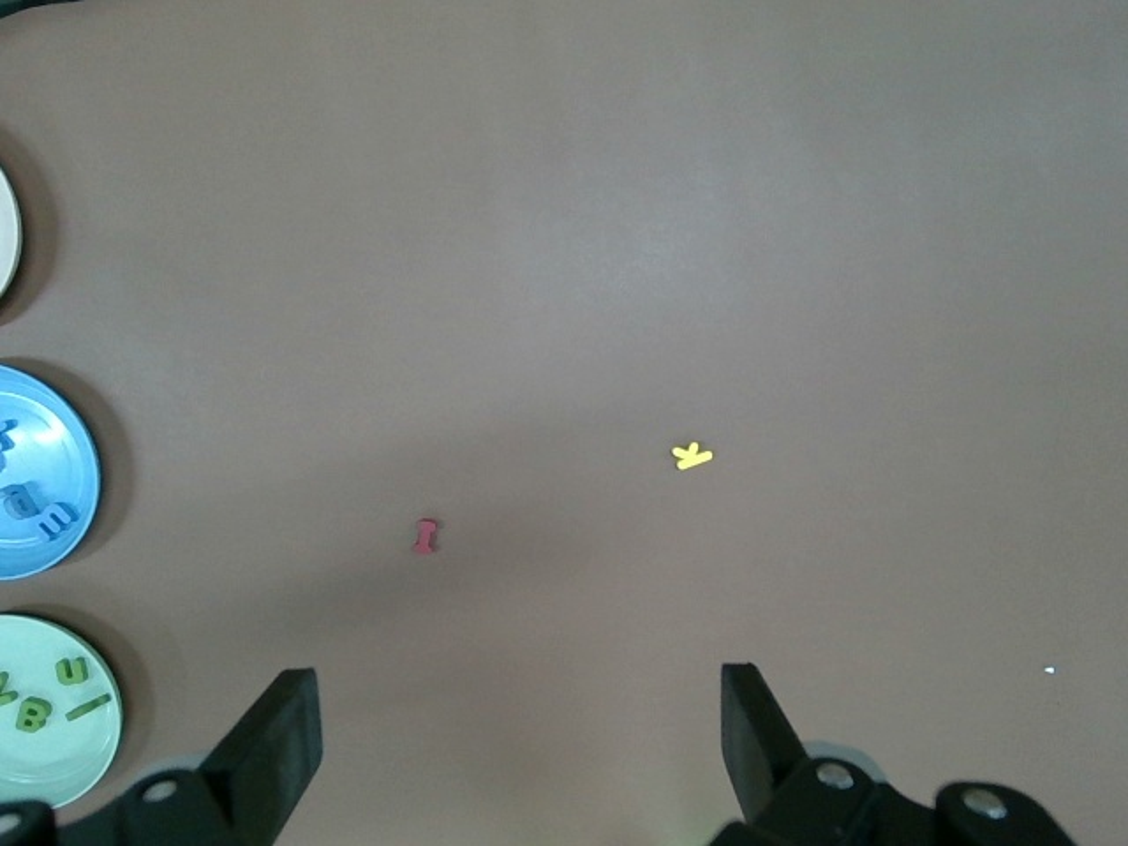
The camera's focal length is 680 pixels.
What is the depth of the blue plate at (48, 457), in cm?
62.7
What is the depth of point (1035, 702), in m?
0.665
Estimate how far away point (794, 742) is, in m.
0.116
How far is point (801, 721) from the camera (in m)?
0.666
